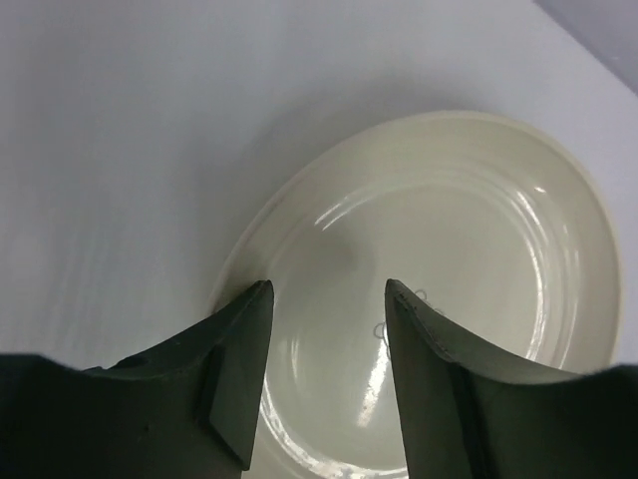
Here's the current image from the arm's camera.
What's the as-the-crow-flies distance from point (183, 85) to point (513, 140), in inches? 5.2 inches
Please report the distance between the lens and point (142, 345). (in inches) 5.2 inches
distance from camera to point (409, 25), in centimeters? 15.6 centimeters
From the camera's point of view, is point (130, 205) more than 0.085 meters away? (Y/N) Y
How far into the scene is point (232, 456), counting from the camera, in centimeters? 9.1 centimeters
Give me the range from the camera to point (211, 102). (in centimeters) 12.6 centimeters
